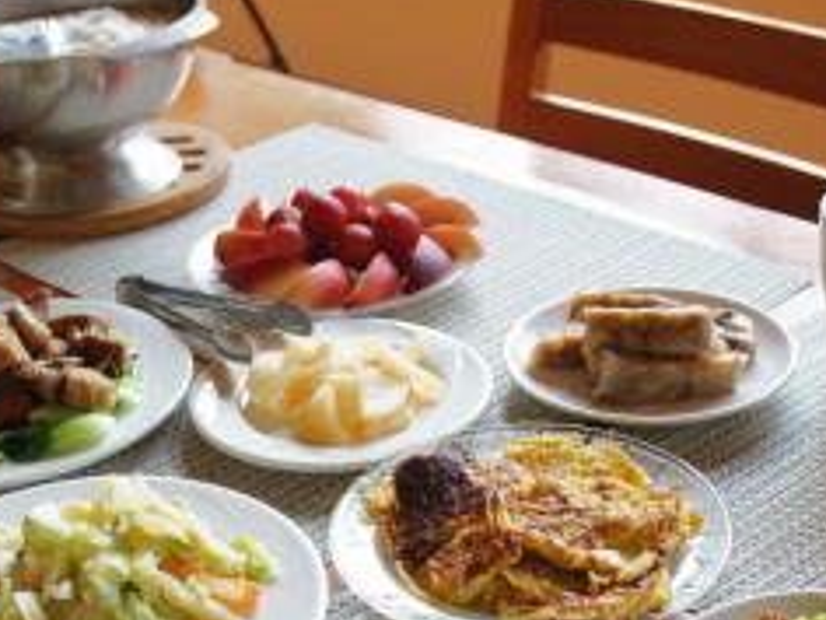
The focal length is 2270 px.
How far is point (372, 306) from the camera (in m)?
1.38
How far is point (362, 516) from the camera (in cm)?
114.5
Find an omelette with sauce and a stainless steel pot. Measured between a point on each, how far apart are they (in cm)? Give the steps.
Omelette with sauce: at (537, 530), depth ≈ 110.4 cm
Stainless steel pot: at (57, 96), depth ≈ 148.0 cm
Gap across the image ≈ 39.0 cm
Depth gap = 148.0 − 110.4 = 37.6 cm
Total distance = √(gap across the image² + depth gap²) = √(39.0² + 37.6²) = 54.2 cm
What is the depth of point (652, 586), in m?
1.07
